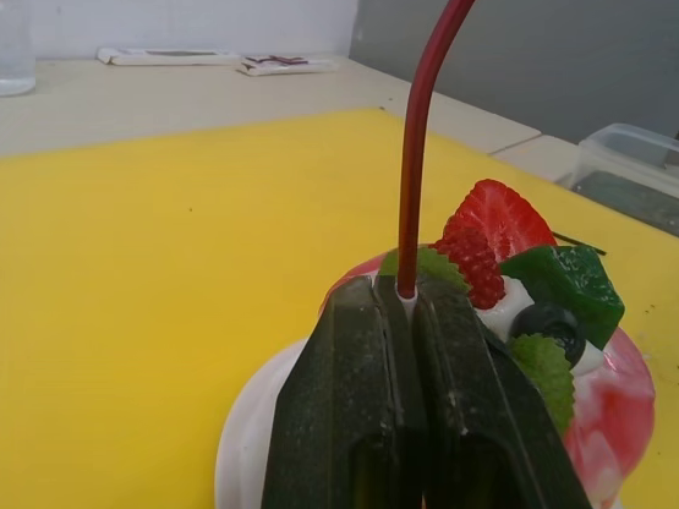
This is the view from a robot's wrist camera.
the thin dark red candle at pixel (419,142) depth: 0.080 meters
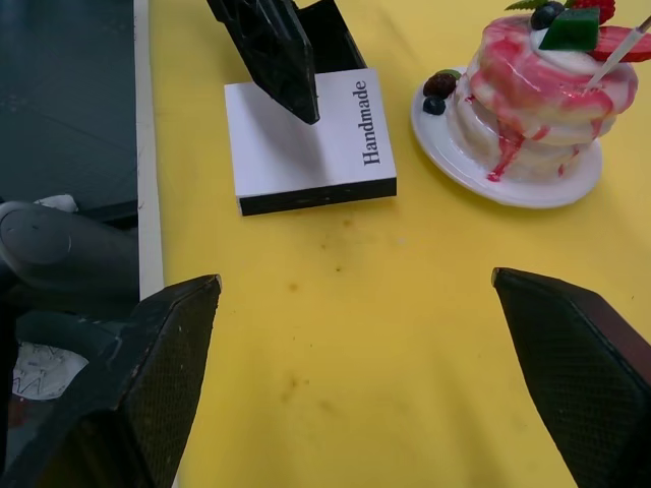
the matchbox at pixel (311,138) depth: 0.207 meters
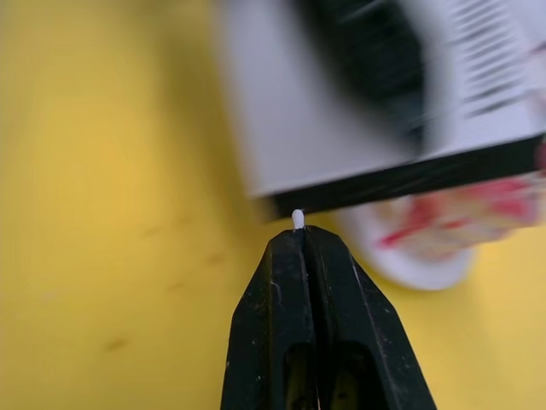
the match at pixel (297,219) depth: 0.094 meters
